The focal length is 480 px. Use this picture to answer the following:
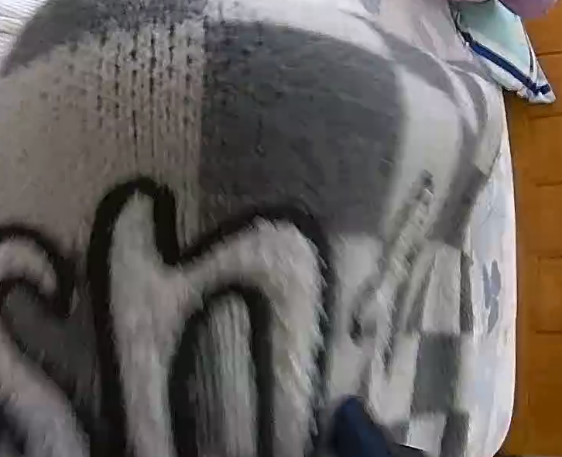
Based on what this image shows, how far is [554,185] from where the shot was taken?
106.2 cm

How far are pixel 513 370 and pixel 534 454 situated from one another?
0.23m

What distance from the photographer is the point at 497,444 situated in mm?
949

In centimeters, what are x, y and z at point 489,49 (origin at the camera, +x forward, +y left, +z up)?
(92.6, -47.9, 39.3)

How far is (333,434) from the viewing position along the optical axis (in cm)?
10.5

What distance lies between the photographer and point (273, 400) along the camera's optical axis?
0.10m

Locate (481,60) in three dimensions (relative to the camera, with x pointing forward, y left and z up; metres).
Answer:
(0.944, -0.461, 0.370)

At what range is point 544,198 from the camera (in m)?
1.07

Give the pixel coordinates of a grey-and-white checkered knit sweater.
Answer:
(164, 206)

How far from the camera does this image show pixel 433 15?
28.86 inches

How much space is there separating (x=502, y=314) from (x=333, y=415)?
95.8 cm

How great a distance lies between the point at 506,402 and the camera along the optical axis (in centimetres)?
97.1

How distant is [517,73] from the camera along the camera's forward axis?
1.01m

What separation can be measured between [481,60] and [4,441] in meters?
1.09
